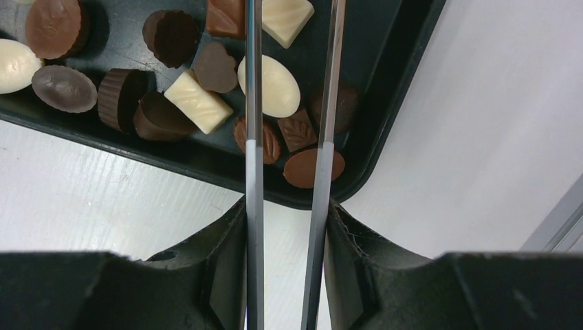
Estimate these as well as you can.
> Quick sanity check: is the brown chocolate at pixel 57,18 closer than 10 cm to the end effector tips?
nope
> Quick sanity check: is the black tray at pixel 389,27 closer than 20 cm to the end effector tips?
yep
